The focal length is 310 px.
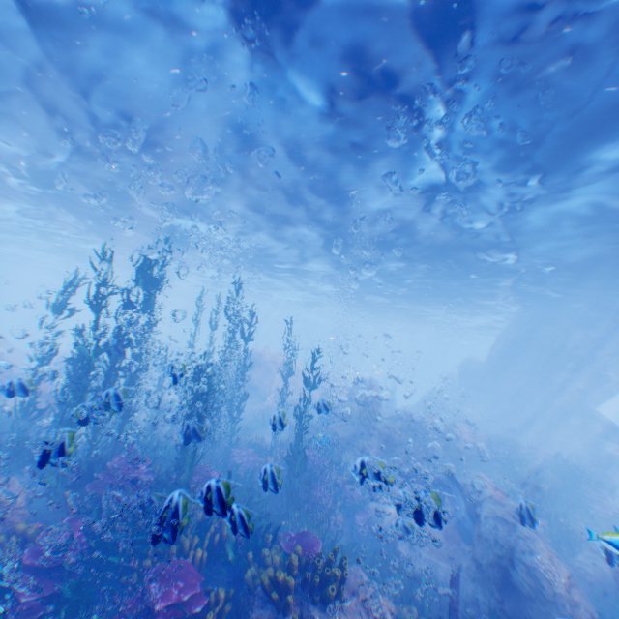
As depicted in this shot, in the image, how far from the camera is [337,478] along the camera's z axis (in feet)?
44.5

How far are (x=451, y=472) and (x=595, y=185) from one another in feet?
46.9

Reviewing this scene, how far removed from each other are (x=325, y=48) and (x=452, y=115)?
3830 mm

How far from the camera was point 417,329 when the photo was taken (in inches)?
2010

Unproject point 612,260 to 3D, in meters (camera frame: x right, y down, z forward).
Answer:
(15.16, -2.44, 15.48)

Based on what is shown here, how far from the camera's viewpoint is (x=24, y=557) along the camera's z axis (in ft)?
21.3

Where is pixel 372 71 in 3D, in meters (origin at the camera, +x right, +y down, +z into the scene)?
(1.55, -5.83, 7.57)

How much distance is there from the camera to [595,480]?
1659 cm

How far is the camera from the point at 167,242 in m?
11.9

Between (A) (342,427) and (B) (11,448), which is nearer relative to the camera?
(B) (11,448)

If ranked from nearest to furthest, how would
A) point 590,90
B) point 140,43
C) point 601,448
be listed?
point 590,90 < point 140,43 < point 601,448

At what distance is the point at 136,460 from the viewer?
339 inches

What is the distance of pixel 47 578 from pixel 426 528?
10.3 metres

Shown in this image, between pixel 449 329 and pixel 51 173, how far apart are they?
46.1 m

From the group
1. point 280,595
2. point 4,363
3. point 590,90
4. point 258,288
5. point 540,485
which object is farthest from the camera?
point 258,288

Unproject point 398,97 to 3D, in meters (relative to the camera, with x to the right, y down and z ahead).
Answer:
(2.36, -5.61, 8.18)

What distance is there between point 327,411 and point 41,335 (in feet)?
313

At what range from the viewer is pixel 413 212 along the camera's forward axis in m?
13.9

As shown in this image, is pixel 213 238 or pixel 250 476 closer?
pixel 250 476

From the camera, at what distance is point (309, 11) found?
21.3 feet

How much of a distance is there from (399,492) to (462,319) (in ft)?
117

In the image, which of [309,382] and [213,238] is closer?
[309,382]

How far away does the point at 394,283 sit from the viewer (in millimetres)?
26141
